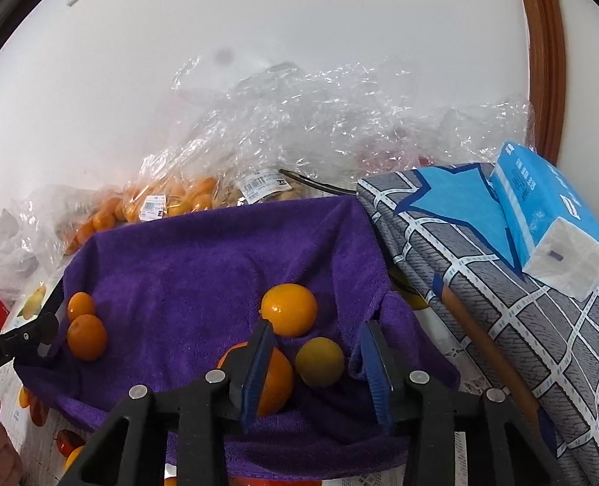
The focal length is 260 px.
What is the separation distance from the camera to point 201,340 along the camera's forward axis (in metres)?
0.166

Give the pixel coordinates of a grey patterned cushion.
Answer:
(547, 332)

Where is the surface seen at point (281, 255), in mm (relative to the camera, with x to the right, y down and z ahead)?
(-15, 11, 222)

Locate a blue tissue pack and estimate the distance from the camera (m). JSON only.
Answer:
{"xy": [543, 221], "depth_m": 0.120}

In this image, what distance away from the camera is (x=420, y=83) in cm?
31.1

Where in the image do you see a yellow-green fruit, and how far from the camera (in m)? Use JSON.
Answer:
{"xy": [319, 361], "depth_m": 0.122}

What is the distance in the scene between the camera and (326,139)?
319mm

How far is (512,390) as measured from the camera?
0.088 m

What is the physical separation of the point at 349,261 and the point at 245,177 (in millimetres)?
170

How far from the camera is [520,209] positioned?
15.9 centimetres

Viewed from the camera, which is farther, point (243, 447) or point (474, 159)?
point (474, 159)

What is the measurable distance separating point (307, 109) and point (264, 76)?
85 millimetres

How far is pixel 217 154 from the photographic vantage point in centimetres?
33.5

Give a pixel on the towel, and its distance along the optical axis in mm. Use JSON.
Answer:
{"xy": [209, 268], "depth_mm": 227}

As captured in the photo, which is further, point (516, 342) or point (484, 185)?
point (484, 185)

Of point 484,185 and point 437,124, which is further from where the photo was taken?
point 437,124

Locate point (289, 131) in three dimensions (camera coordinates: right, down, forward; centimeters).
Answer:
(-1.5, -14.4, 32.0)

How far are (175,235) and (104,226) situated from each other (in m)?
0.200

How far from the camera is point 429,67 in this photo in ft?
0.972

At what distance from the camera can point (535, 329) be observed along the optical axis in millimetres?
87

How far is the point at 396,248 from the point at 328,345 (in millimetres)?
101
